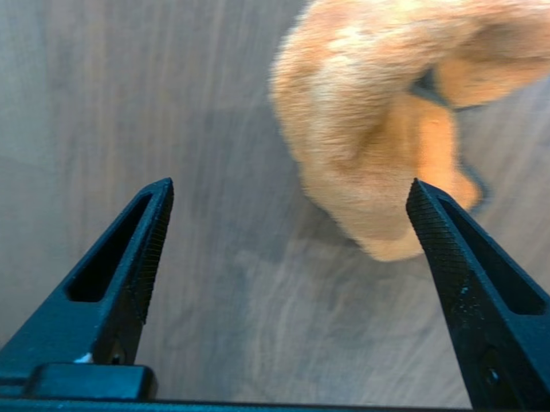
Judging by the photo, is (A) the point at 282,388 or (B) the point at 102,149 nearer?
(B) the point at 102,149

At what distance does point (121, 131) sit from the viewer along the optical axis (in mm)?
238

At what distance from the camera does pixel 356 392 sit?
0.926 ft

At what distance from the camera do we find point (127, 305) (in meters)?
0.08

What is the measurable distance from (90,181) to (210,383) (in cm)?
19.9

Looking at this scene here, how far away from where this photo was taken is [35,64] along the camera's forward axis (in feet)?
0.76

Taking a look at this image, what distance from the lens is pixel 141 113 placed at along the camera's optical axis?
0.23 m

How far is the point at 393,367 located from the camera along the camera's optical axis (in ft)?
0.86

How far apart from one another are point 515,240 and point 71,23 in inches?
11.19

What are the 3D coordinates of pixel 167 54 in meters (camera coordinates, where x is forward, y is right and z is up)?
(0.209, -0.062, 0.087)

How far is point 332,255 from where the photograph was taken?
0.24m

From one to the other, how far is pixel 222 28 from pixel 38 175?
0.607 feet

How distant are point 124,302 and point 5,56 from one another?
9.71 inches

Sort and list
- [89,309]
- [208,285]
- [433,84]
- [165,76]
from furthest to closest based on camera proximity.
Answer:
1. [208,285]
2. [165,76]
3. [433,84]
4. [89,309]

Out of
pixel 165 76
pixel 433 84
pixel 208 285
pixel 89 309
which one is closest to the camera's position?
pixel 89 309

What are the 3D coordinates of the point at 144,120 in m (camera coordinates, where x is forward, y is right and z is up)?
(0.230, -0.083, 0.054)

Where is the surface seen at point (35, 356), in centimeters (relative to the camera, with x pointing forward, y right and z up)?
(5.9, -4.0, -2.5)

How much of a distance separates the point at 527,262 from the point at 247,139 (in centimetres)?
17.3

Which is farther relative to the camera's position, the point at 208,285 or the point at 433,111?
the point at 208,285

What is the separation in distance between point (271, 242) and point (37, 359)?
190mm

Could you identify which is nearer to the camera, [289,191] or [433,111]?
[433,111]

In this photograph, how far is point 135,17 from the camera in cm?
20.4

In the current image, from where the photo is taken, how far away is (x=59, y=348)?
0.06 m
